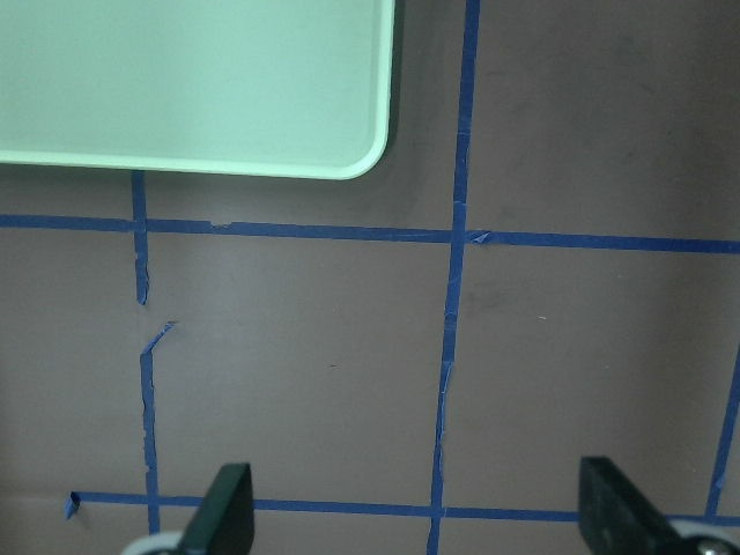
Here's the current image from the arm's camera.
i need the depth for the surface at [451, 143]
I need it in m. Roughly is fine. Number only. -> 0.40
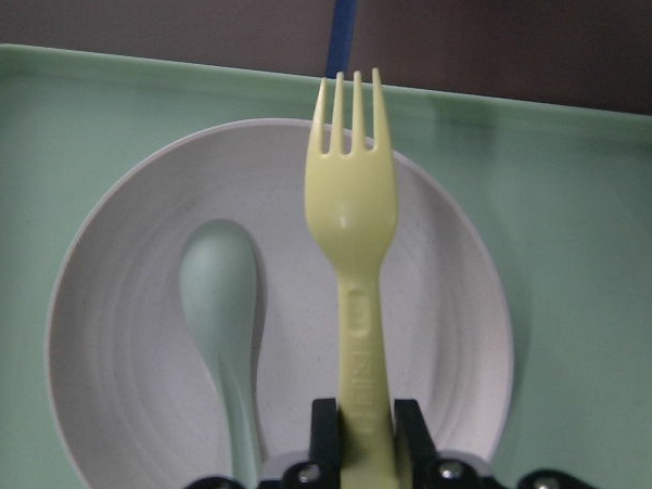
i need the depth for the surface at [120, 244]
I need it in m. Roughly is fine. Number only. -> 0.23
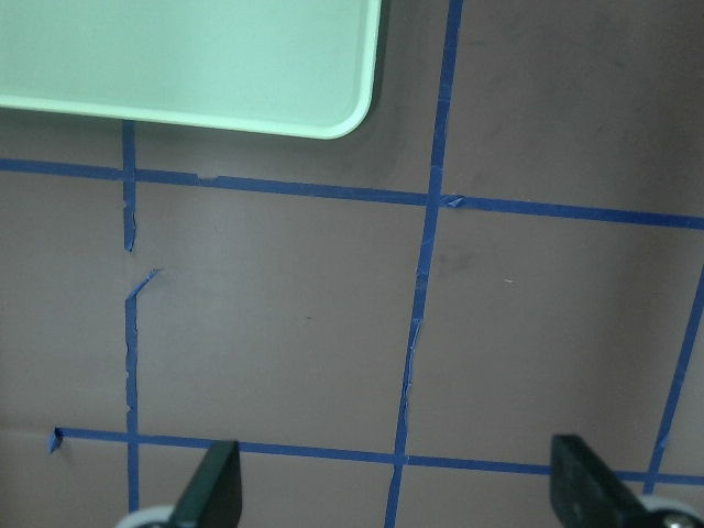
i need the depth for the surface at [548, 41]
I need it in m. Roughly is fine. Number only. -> 0.38
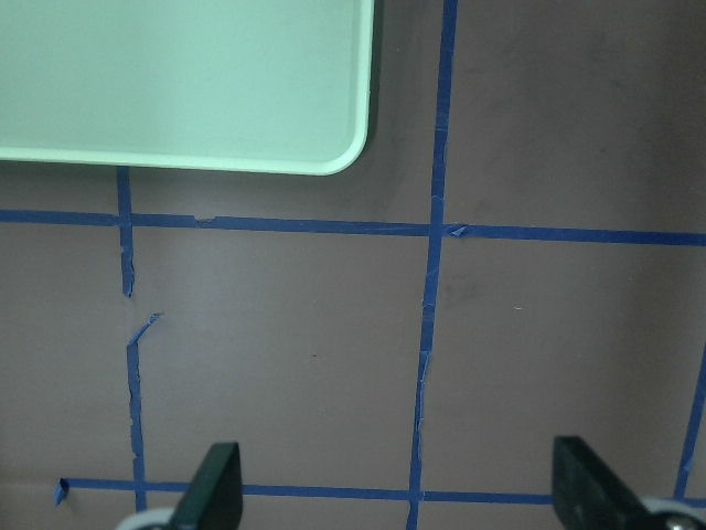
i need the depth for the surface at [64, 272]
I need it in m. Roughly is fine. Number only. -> 0.41
